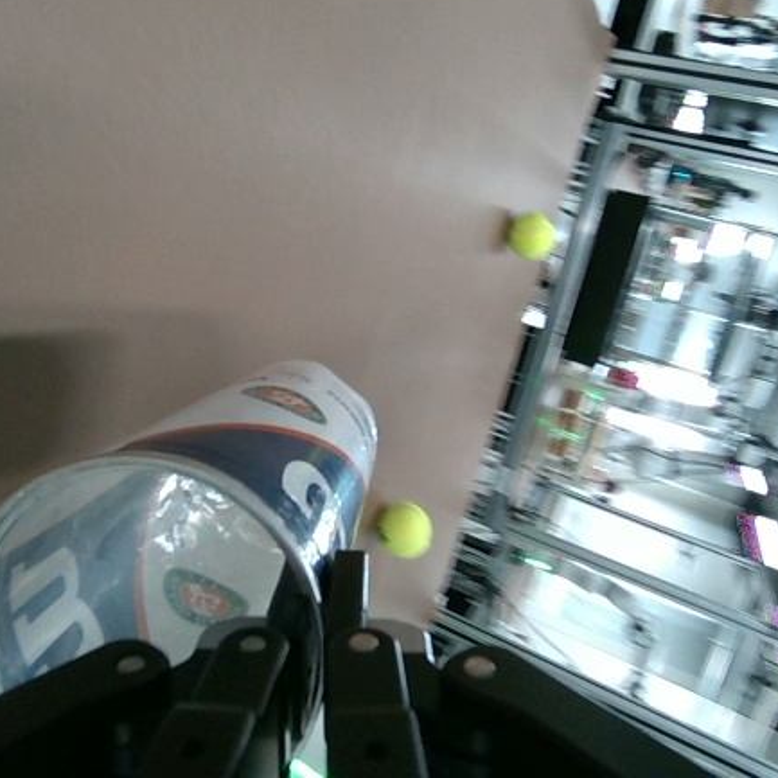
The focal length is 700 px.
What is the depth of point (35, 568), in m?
0.168
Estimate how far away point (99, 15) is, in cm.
27.8
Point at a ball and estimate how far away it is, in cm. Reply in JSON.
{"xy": [405, 525], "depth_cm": 86.1}
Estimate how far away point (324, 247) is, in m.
0.516
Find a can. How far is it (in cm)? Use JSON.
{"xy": [212, 518], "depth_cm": 22.0}
